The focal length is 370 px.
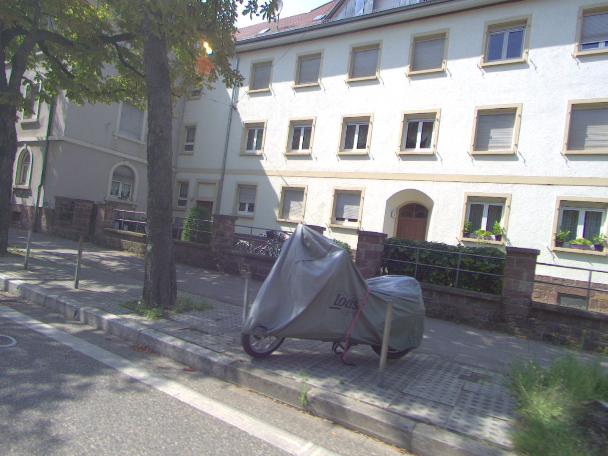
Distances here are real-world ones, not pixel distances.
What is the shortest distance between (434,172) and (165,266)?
36.0 ft

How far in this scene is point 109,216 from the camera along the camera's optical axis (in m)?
14.3

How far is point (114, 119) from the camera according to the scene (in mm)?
17941

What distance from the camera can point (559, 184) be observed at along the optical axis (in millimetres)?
11911

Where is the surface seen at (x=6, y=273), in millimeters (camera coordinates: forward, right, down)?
(7144, -5657, 843)

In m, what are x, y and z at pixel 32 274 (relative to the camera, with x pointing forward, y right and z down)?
(7.39, -5.35, 0.89)

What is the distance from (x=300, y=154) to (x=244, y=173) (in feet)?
10.9

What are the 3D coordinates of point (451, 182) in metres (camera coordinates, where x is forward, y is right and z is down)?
(13.58, 5.35, -1.56)

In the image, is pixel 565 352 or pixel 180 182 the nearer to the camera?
pixel 565 352

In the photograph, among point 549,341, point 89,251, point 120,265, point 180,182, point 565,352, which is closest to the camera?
point 565,352

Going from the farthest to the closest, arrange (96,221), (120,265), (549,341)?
1. (96,221)
2. (120,265)
3. (549,341)

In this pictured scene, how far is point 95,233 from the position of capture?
1572 centimetres

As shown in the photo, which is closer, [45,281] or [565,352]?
[565,352]

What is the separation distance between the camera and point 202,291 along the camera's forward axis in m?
7.65

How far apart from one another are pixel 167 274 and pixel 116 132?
1487 centimetres

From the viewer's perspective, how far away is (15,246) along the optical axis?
11.3m

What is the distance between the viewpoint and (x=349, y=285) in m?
4.18

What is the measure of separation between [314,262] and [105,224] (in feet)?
41.3

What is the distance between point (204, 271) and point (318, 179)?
7492 mm

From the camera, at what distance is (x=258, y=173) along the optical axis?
18.2 m

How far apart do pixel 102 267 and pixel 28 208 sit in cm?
1090

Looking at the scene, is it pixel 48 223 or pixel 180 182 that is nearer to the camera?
pixel 48 223

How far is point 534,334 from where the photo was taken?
6.82 meters
